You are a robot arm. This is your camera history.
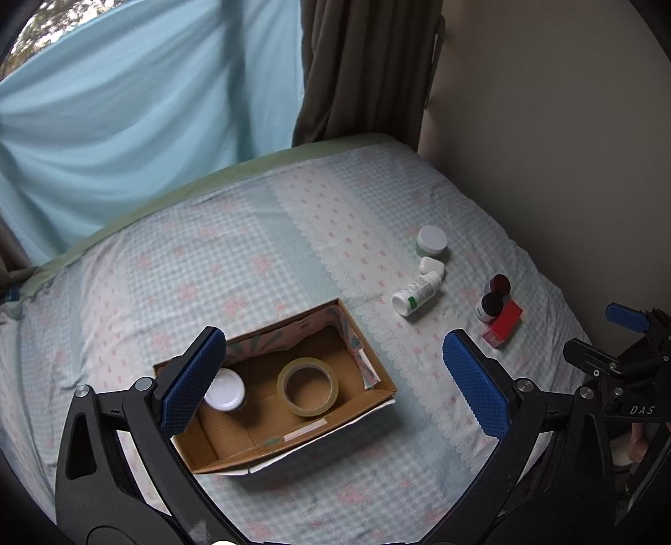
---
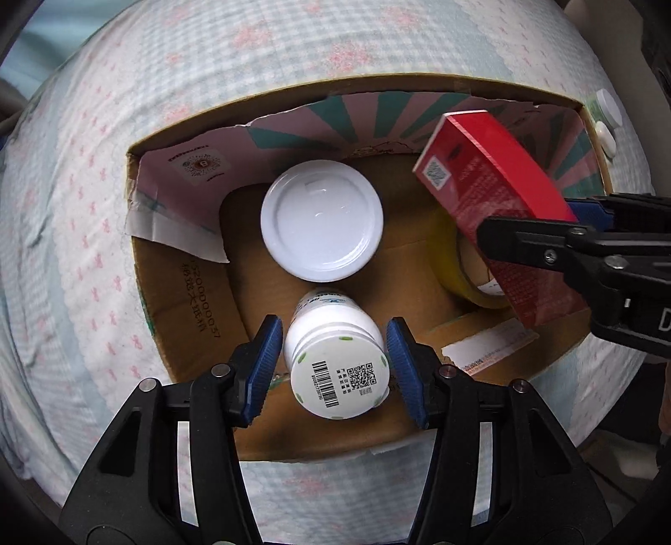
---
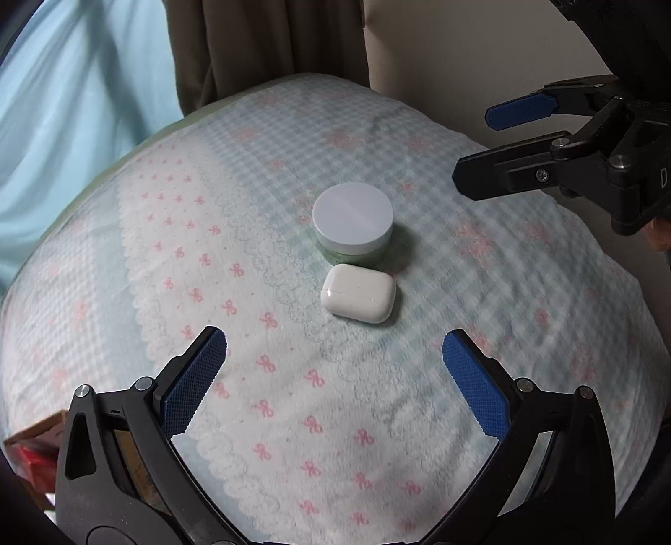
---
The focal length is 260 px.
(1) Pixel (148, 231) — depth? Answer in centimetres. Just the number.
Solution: 26.4
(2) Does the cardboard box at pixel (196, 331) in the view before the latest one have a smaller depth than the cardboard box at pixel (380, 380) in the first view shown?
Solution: Yes
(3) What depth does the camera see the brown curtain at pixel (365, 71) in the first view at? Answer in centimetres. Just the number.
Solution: 66.5
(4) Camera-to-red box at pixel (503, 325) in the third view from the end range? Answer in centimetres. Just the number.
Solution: 43.1
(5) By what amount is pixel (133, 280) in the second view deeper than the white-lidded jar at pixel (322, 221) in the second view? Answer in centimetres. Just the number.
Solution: 4.6
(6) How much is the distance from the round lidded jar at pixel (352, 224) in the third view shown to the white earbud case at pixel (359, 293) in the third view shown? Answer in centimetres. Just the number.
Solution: 5.4
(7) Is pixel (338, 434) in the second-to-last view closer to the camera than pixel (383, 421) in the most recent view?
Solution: Yes
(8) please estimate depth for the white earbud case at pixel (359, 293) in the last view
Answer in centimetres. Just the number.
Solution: 19.7
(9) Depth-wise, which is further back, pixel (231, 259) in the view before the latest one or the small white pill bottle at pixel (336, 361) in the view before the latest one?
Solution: pixel (231, 259) in the view before the latest one
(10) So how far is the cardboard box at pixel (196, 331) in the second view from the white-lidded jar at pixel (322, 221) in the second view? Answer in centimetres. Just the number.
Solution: 9.4
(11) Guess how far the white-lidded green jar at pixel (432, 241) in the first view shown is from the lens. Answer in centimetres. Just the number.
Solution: 53.8
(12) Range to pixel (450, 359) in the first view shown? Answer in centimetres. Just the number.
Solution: 10.3
